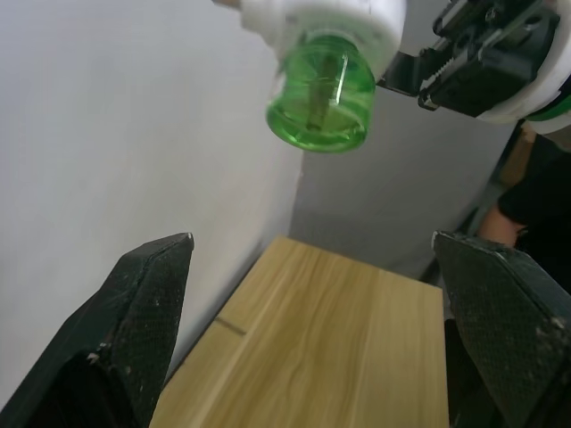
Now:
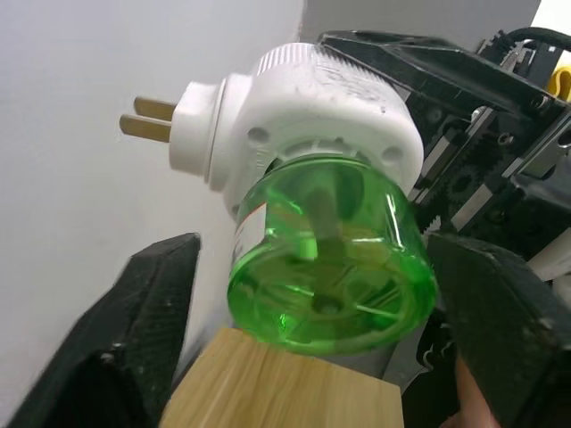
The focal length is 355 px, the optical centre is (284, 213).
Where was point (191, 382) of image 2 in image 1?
[249, 277]
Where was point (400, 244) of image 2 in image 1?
moved
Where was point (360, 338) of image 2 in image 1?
moved
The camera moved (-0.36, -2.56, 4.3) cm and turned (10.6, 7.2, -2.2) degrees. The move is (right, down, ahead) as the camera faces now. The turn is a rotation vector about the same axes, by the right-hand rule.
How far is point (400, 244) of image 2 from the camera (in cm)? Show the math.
Match in image 1: it moved, so can't triangulate
Estimated depth ≈ 7.6 cm
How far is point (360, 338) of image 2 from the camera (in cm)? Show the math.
Match in image 1: it moved, so can't triangulate
Estimated depth ≈ 8.9 cm
